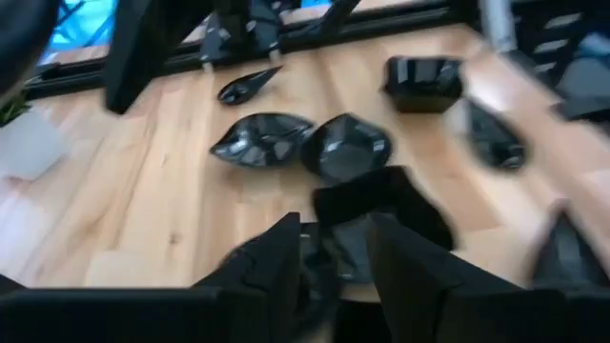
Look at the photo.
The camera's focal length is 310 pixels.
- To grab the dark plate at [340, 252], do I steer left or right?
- Right
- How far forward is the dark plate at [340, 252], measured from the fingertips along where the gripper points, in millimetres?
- 110mm
